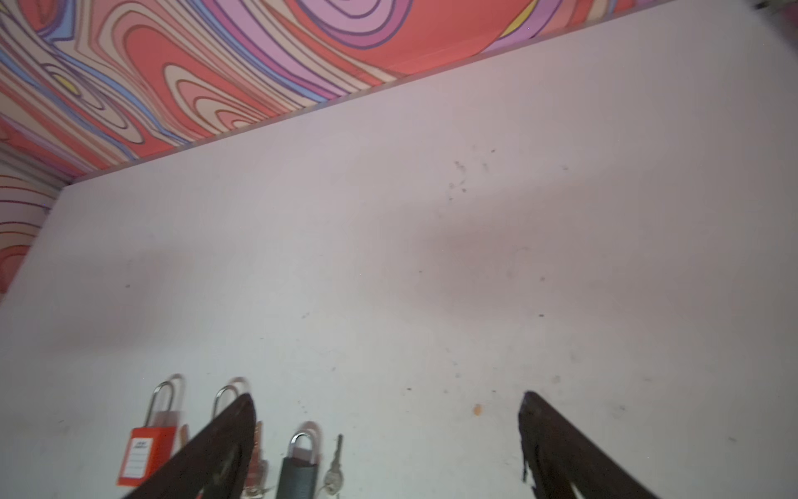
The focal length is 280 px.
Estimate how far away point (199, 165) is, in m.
0.476
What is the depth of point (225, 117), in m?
0.497
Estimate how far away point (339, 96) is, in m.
0.462
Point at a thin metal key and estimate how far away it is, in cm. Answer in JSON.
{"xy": [333, 477], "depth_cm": 23.6}
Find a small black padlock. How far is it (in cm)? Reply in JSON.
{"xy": [297, 473], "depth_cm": 23.6}
